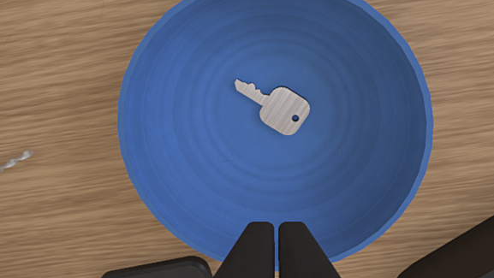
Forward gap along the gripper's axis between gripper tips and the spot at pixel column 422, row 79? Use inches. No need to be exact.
3 in
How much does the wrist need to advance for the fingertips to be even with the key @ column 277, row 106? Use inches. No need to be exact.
4 in
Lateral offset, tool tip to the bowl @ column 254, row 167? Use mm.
Left 12 mm
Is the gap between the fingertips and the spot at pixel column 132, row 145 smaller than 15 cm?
Yes
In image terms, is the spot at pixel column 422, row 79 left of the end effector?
No
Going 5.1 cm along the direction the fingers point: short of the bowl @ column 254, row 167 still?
Yes
